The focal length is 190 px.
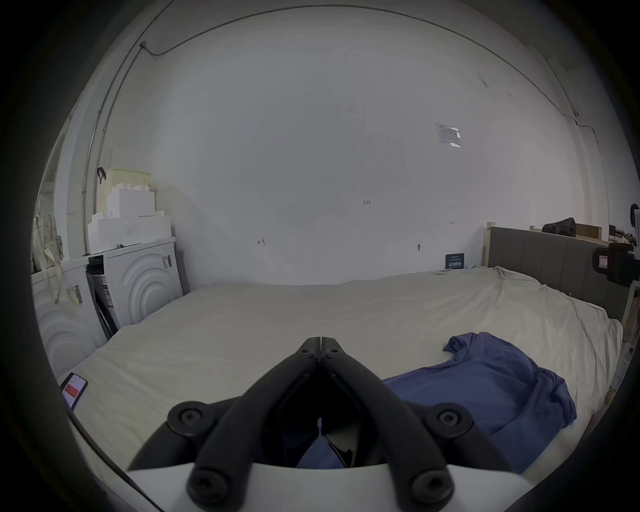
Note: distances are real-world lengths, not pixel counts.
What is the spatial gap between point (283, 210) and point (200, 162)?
0.700 meters

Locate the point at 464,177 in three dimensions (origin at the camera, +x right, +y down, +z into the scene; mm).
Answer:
(1014, -560, 1002)

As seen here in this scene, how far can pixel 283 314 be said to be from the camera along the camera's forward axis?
0.715 metres

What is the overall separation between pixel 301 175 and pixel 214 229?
0.646 meters

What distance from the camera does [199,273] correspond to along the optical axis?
1151 millimetres

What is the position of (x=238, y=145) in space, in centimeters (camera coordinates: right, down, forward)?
(-51.3, -69.7, 98.6)

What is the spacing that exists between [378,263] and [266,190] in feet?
2.616

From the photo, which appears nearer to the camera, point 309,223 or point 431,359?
point 431,359

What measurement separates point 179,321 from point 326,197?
3.171 feet

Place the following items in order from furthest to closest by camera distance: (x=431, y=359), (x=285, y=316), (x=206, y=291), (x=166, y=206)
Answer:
(x=166, y=206) > (x=206, y=291) > (x=285, y=316) > (x=431, y=359)

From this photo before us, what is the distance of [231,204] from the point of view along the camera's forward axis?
106.1cm

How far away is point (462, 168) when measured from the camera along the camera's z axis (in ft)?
3.249

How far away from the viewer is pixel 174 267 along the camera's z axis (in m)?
0.978

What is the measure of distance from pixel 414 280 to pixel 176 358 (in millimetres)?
1115

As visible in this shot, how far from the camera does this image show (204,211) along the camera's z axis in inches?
42.19

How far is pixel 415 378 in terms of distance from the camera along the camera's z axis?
1.087 feet

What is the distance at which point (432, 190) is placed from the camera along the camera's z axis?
1.030 metres

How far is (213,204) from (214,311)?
704 millimetres

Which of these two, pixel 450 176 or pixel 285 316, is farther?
pixel 450 176

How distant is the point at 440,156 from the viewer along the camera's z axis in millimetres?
984

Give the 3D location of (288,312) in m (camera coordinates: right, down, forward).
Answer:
(-0.126, 0.224, 0.725)

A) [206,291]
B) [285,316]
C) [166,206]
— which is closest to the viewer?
[285,316]

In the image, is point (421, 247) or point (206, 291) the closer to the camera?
point (206, 291)
